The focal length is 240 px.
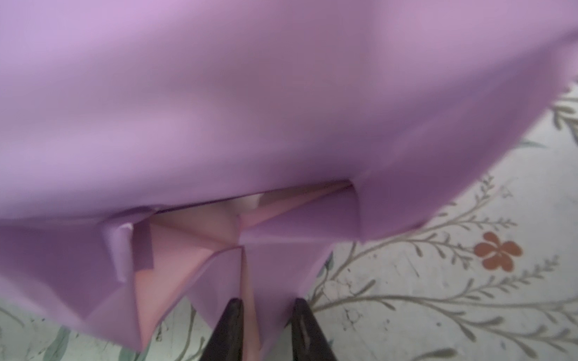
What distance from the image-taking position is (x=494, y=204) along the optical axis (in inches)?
3.97

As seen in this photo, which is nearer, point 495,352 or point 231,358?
point 231,358

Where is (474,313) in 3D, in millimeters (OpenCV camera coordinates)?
(68, 46, 94)

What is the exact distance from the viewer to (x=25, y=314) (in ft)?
0.376

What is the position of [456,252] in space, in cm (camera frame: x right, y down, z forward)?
(6.5, 2.6, 9.9)

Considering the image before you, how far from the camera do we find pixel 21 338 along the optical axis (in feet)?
0.368

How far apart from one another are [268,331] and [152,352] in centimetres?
5.8

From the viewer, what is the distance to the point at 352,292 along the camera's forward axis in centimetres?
10.0

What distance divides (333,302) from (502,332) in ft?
0.194

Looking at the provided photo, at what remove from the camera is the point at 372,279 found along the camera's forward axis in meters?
0.100

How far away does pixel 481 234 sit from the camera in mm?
99

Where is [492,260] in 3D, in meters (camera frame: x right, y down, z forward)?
(0.077, 0.029, 0.097)

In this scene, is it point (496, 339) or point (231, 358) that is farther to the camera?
point (496, 339)

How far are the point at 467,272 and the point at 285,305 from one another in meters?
0.071

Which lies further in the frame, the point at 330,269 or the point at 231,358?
the point at 330,269

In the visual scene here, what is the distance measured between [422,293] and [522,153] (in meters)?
0.066

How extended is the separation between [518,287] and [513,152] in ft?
0.159

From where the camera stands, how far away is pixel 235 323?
79mm

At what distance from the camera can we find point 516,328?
9.3 centimetres

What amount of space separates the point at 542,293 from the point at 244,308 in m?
0.109

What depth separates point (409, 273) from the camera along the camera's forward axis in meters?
0.099
